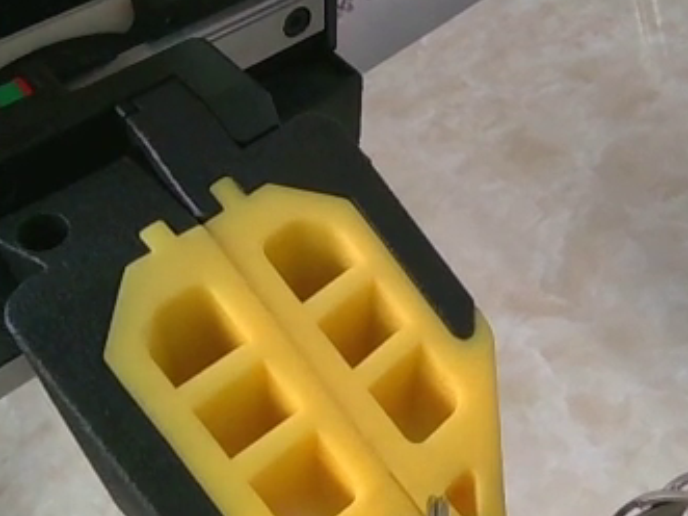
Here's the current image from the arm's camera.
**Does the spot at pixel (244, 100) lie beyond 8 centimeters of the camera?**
yes

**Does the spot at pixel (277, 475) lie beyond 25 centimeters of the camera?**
no

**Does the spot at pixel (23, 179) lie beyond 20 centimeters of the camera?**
no

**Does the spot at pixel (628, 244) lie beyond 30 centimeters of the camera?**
yes

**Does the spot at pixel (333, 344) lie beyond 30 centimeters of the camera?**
no

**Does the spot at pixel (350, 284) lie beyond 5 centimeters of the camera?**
yes

